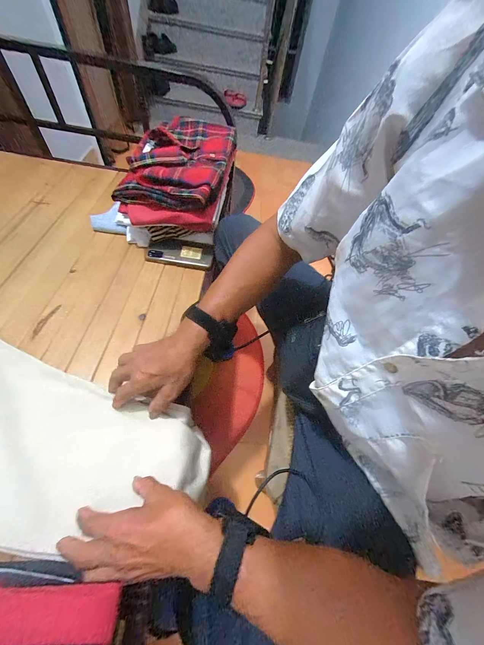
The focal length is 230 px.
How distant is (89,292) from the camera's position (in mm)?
509

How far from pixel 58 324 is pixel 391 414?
1.835ft

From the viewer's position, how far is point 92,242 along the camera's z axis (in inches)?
23.42

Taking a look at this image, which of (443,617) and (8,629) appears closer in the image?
(443,617)

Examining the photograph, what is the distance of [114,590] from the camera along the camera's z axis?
22.4 cm

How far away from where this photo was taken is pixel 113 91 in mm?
920

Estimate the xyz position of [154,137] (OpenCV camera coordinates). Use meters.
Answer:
(-0.224, -0.474, 0.601)

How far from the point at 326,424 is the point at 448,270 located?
305 millimetres

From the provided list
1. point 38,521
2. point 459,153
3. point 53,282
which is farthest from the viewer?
point 53,282

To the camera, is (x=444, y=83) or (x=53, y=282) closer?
(x=444, y=83)

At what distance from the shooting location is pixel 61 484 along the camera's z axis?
342 millimetres

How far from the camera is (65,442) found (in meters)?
0.368

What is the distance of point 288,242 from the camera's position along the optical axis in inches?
12.88

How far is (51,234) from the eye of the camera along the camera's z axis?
598 millimetres

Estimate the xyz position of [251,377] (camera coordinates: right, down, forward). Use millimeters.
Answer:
(33, 195, 827)

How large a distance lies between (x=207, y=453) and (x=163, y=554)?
16.7 cm

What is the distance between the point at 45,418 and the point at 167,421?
7.87 inches

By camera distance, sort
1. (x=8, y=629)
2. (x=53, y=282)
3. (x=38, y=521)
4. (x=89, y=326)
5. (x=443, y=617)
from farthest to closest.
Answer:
1. (x=53, y=282)
2. (x=89, y=326)
3. (x=38, y=521)
4. (x=8, y=629)
5. (x=443, y=617)

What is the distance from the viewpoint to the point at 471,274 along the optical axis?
159 mm

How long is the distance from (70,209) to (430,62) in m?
0.778

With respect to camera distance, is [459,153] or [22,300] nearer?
[459,153]

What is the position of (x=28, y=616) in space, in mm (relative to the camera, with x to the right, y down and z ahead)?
(-179, 247, 197)

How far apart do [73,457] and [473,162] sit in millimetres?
538
